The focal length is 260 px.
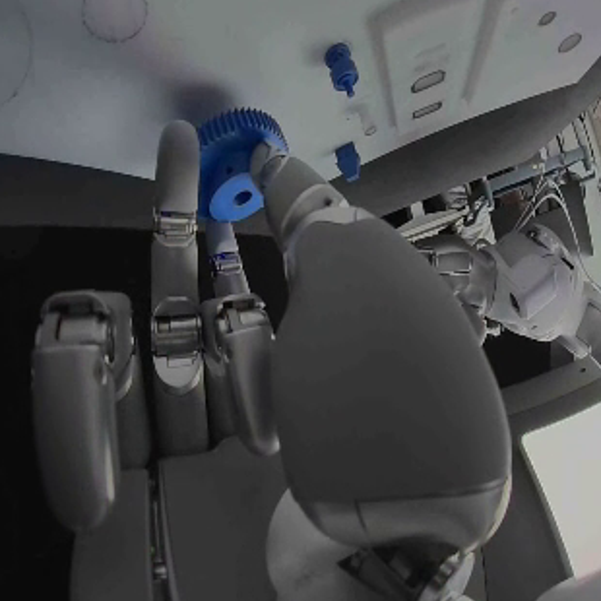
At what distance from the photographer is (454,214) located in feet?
4.48

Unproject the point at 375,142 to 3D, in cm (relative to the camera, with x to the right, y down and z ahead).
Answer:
(7.2, -11.8, 22.2)

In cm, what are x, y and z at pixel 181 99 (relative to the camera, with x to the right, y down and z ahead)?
(-6.0, -8.0, 10.6)

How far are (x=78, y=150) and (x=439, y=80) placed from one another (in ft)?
0.73

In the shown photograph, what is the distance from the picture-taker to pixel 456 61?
0.12 meters

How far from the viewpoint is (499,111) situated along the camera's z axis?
0.687 ft

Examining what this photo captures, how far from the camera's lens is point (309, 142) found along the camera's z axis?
19.1 centimetres

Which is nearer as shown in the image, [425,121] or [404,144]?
[425,121]

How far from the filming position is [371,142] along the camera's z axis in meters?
0.22

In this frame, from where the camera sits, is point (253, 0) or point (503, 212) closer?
point (253, 0)

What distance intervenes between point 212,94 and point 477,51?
0.16 meters

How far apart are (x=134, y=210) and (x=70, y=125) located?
12.2 cm

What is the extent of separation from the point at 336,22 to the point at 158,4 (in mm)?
76

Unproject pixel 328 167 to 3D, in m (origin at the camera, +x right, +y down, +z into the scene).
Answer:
(0.029, -0.107, 0.249)

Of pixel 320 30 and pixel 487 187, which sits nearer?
pixel 320 30

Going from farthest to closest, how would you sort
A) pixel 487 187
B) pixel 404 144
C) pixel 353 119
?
pixel 487 187, pixel 404 144, pixel 353 119

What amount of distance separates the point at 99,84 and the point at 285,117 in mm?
110

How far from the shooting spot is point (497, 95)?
0.16 meters

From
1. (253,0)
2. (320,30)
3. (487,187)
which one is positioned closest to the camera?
(253,0)

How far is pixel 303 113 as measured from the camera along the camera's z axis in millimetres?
153

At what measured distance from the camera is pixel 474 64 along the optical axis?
124mm

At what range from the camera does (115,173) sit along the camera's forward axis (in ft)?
0.47

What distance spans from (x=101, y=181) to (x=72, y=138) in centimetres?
5.9
